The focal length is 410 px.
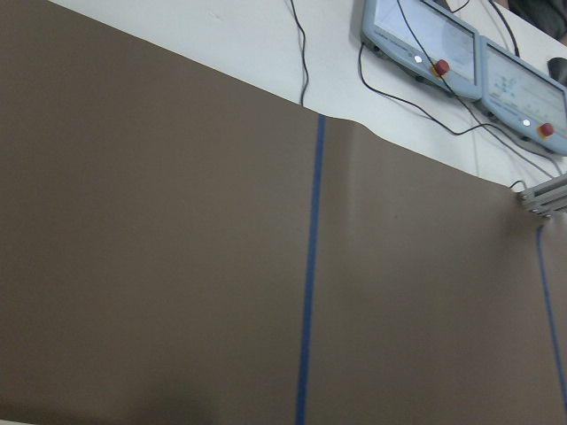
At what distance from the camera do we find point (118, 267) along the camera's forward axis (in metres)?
0.373

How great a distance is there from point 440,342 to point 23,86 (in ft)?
1.741

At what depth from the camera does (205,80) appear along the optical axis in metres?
0.483

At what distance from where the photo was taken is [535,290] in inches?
23.89

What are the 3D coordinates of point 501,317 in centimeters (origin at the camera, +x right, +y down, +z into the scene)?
(29.6, 13.9, 55.8)

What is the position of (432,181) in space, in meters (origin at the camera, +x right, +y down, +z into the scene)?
(0.214, -0.049, 0.592)

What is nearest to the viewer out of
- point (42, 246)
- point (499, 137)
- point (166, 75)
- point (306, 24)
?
point (42, 246)

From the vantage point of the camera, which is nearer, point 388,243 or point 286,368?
point 286,368

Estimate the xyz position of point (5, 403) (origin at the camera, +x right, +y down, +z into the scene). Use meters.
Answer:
(-0.209, 0.142, 0.307)

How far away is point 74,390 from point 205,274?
144mm

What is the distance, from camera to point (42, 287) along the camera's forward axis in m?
0.343

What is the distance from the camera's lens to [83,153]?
0.395 meters

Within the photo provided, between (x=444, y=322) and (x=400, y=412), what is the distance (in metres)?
0.128

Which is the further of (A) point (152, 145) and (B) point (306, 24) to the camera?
(B) point (306, 24)

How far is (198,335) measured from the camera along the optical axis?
0.383 meters

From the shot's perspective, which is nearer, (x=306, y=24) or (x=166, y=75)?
(x=166, y=75)

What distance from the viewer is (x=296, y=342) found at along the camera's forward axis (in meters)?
0.422

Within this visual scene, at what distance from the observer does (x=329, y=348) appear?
435 millimetres

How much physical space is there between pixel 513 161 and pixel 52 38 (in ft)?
2.828

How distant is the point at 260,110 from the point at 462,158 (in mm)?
489

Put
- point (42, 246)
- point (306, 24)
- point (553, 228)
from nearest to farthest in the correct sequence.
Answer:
point (42, 246)
point (553, 228)
point (306, 24)

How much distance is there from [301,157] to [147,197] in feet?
0.632

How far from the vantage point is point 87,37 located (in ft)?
1.433
